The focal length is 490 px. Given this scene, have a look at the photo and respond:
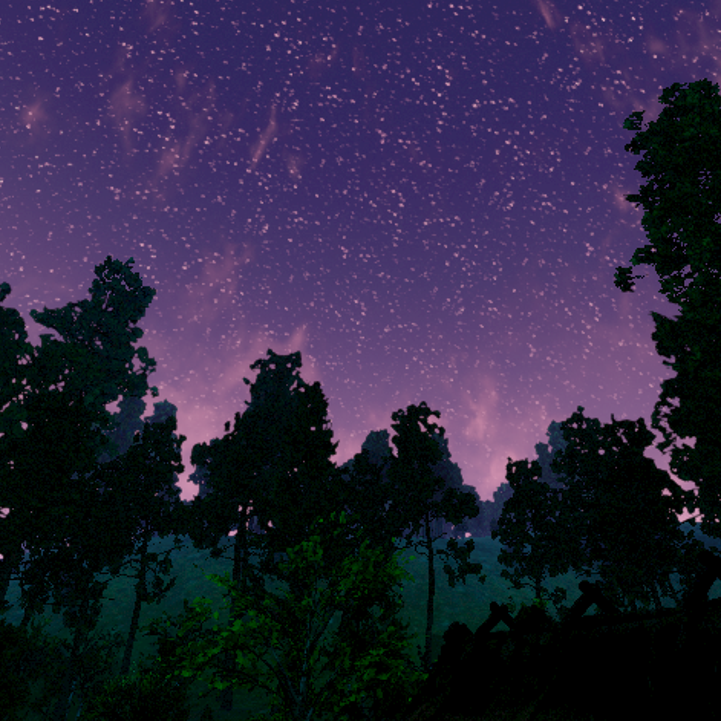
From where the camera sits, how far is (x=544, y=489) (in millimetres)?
51296

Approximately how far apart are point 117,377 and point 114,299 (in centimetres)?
1197

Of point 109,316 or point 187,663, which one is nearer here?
point 187,663

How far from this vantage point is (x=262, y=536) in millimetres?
51365

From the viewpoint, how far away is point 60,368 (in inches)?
2597

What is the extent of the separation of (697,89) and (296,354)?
56662mm

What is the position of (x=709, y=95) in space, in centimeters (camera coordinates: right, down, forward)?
(3221, -2440, 4315)

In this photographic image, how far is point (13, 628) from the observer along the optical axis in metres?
27.5

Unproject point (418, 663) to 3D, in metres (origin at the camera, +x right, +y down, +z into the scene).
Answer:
(7.03, 36.02, 58.99)

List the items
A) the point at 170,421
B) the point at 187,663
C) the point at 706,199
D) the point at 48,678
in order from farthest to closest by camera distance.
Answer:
the point at 170,421 > the point at 48,678 > the point at 706,199 > the point at 187,663

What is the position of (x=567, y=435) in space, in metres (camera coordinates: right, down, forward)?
(24.46, 8.84, 57.02)

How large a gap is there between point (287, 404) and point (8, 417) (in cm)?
3176

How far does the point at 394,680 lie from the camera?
20.7 meters

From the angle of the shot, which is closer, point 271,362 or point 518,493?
point 518,493

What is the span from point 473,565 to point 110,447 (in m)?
52.1

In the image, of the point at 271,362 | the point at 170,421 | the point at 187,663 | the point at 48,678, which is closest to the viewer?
the point at 187,663

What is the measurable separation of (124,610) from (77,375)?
3876 cm

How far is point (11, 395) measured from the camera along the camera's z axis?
65.1m

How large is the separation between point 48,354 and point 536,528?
5967 cm

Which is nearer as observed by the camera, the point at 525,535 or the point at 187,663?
the point at 187,663

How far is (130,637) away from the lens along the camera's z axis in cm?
4926

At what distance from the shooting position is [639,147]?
4721 cm

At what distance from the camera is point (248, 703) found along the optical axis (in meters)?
49.7
